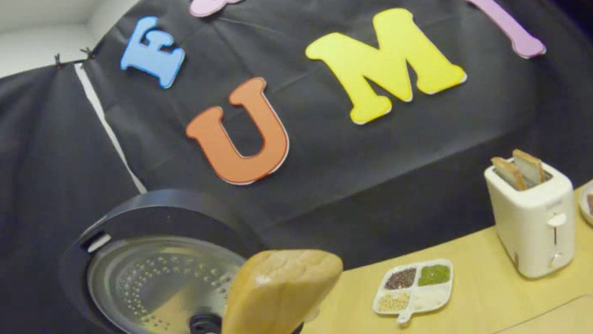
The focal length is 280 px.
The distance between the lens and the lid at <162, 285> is twenty-two centimetres.
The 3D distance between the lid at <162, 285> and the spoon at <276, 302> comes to twenty-one centimetres.
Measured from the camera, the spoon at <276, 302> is eight centimetres away.
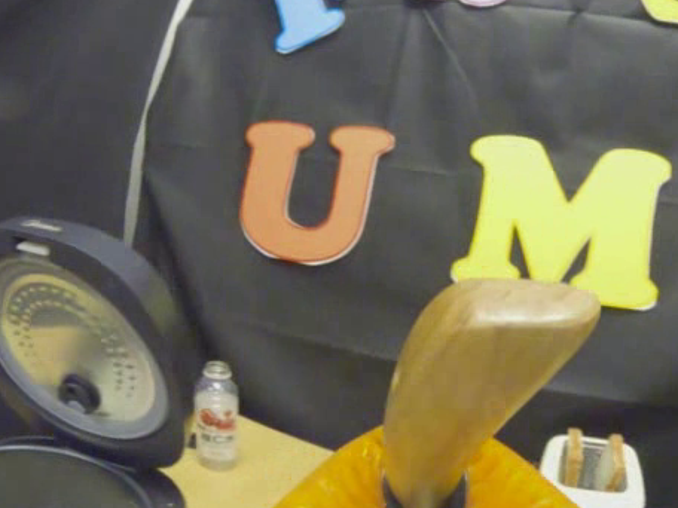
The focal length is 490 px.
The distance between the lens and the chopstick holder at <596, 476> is forty-six centimetres.
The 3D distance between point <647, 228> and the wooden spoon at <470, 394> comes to seventy-seven centimetres.
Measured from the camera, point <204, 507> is fifty-seven centimetres away.
